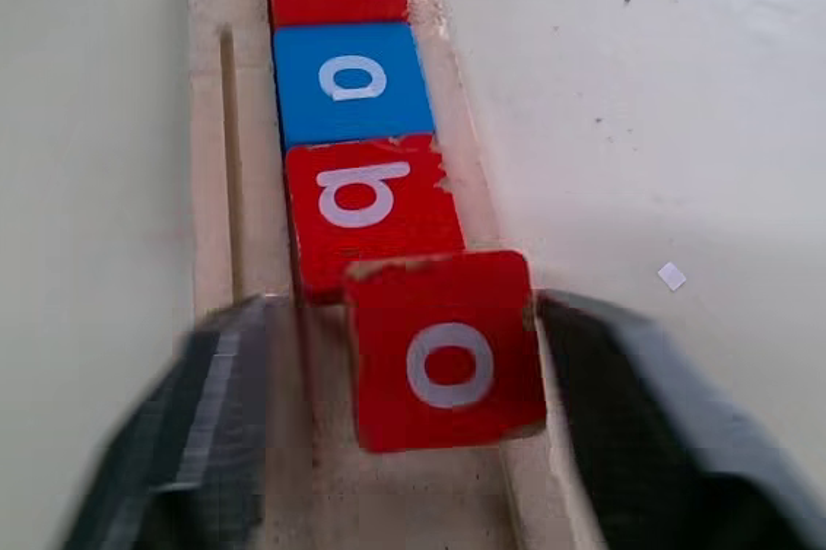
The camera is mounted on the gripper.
Q1. narrower than 2 cm, the red tile at pixel x=444, y=339?
A1. Nope.

Q2. How wide do my fingers need to spread to hold the blue block? Report lengths in cm. Digits only.
A2. 3.0

Q3. Tell me the distance between the camera and the blue block. Report lengths in cm. Digits only.
A3. 12.1

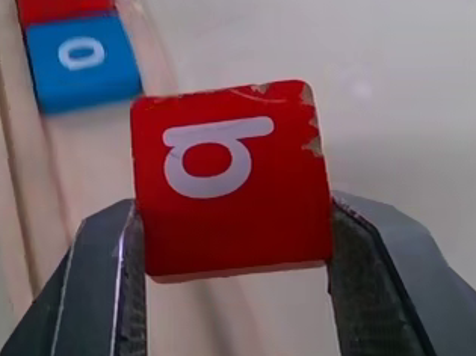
Q4. Tell me the distance between the camera and the blue block. Report lengths in cm. Digits only.
A4. 18.6

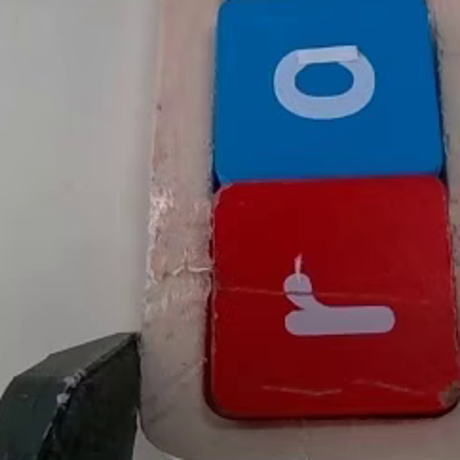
Q5. Tell me the distance between the camera and the blue block. Report lengths in cm. Digits only.
A5. 10.3

